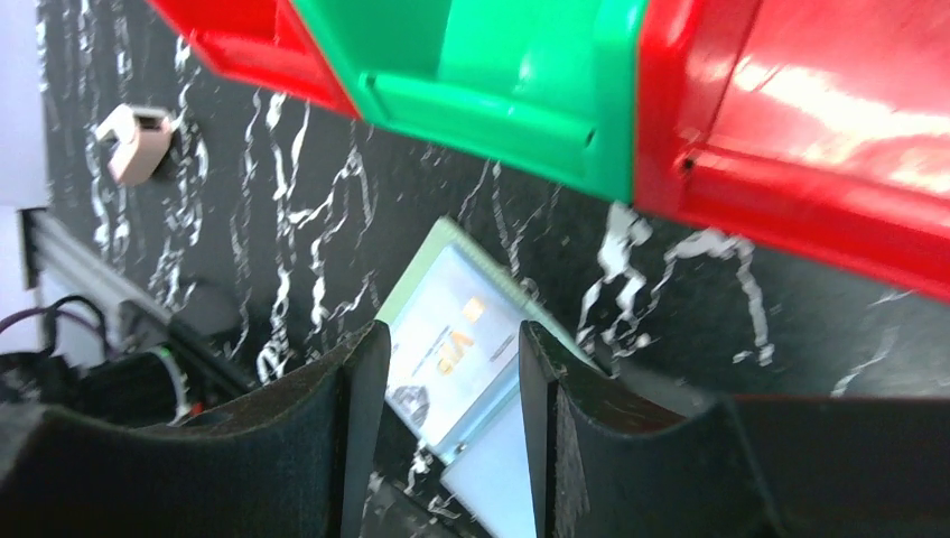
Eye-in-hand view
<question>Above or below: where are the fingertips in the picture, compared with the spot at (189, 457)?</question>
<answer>In the picture, the fingertips are above the spot at (189, 457).</answer>
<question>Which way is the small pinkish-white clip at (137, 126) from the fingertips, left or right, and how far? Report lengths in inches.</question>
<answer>Close to 8.8 inches to the left.</answer>
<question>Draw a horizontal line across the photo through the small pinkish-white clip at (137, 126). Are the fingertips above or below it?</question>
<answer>In the photo, the fingertips are below the small pinkish-white clip at (137, 126).</answer>
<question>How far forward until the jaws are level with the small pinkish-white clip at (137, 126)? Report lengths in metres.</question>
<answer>Something like 0.214 metres.</answer>
